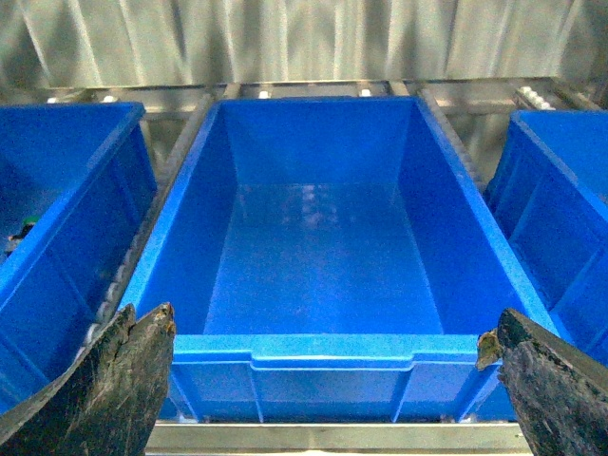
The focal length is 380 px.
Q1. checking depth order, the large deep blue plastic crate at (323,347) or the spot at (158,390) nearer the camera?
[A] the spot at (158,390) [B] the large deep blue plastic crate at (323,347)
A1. A

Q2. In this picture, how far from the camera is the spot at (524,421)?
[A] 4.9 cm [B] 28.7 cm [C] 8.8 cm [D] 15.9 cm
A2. C

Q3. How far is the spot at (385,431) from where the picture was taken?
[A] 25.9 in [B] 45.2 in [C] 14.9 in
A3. C

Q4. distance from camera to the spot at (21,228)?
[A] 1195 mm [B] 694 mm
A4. B

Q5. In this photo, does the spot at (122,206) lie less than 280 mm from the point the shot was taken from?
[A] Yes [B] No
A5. B

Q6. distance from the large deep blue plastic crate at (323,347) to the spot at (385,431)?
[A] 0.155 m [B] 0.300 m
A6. A

